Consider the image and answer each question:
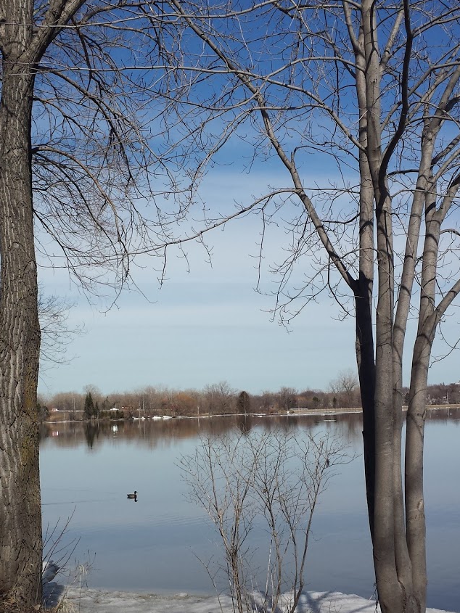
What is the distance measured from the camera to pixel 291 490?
7737 millimetres

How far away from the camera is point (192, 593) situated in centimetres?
1225

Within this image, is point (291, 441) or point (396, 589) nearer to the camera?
point (396, 589)

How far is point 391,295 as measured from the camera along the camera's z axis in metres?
6.68

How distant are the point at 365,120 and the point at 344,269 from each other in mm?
1402

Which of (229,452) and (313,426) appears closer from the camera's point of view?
(229,452)

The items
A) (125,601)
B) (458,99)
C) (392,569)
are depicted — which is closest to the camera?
(392,569)

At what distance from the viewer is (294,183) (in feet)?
24.1

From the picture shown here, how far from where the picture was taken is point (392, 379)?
21.5 feet

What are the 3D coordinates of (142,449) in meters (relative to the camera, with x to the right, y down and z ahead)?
(-4.94, 8.09, 44.70)

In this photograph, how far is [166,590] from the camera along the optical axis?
12617mm

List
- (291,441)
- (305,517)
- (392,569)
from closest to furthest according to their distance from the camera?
1. (392,569)
2. (291,441)
3. (305,517)

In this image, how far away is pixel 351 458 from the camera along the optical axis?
848 cm

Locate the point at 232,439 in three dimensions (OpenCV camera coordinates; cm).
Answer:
(3, 154, 918)

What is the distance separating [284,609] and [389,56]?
694 centimetres

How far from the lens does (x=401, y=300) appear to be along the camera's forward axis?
6782 millimetres

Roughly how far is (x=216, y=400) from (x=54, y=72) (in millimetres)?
57445

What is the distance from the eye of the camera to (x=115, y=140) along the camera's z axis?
9.16 m

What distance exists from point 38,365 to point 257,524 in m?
10.6

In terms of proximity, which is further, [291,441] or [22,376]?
[291,441]

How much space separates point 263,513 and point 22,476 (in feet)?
7.73

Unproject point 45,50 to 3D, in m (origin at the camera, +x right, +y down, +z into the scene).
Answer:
(-1.93, -2.66, 8.33)

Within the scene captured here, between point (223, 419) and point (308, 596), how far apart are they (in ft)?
177
